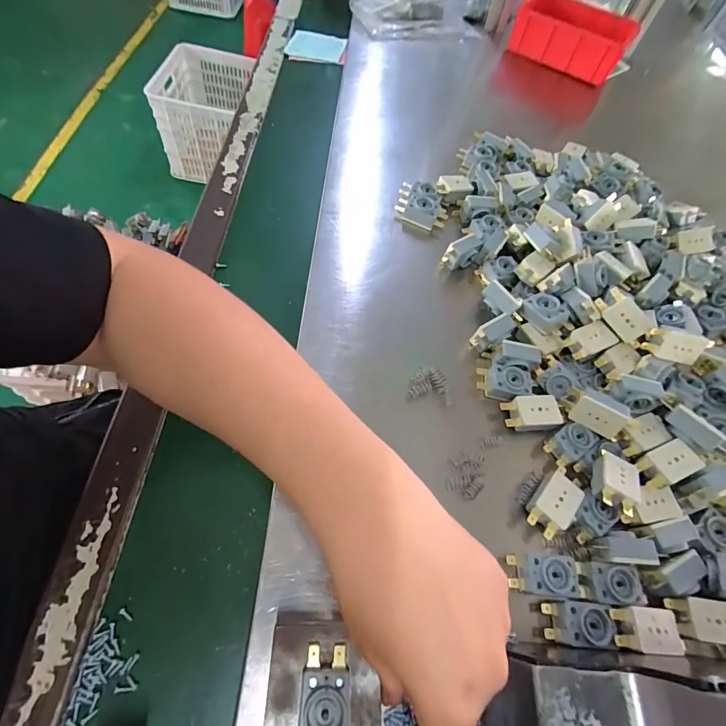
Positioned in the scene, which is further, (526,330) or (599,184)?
(599,184)

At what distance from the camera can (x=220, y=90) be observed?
169.9 cm

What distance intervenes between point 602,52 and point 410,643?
0.93 meters

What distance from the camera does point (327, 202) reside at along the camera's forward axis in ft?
1.50

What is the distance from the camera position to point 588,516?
0.31 metres

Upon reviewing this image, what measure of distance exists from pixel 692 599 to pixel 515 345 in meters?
0.23

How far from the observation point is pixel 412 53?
2.478 feet

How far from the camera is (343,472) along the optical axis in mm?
189

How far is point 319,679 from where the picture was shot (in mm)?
219

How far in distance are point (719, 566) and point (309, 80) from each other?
76.1 centimetres

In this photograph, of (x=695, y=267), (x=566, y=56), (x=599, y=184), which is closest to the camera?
(x=695, y=267)

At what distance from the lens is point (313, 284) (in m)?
0.39

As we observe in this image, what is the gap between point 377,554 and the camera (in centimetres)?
18.6

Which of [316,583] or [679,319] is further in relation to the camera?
[679,319]

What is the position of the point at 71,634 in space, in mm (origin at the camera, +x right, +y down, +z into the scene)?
(-188, 175, 256)

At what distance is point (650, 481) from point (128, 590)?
396mm

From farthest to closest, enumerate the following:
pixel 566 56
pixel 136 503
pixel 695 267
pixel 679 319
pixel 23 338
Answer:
pixel 566 56, pixel 695 267, pixel 679 319, pixel 136 503, pixel 23 338

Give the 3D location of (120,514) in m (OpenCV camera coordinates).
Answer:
(-0.180, 0.112, 0.296)

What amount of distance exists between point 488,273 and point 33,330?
38.6cm

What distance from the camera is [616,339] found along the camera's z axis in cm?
36.7

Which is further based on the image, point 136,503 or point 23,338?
point 136,503

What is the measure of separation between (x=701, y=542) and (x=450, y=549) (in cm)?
24.9

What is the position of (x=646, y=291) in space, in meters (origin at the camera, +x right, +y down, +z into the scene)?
(0.285, -0.072, 0.401)
